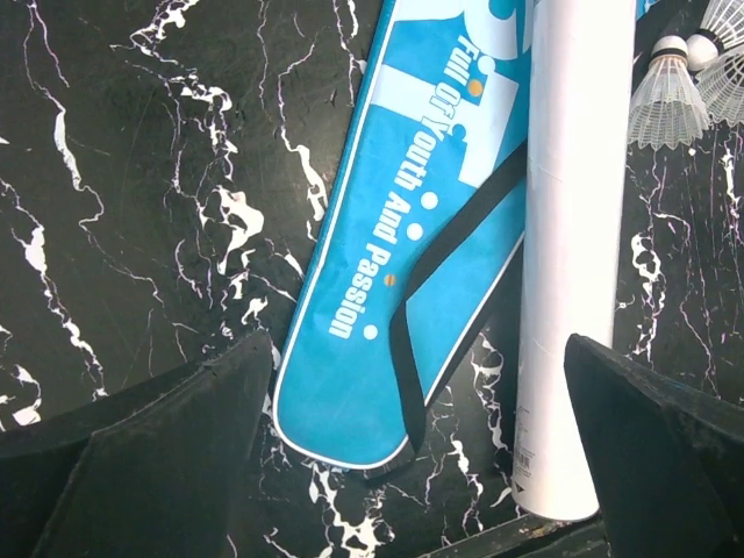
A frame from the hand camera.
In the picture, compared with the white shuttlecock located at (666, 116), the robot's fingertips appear lower.
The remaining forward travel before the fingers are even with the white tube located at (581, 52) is 23.3 centimetres.
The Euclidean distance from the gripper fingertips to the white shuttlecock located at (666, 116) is 32.4 centimetres.
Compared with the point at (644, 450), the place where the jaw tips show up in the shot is higher.
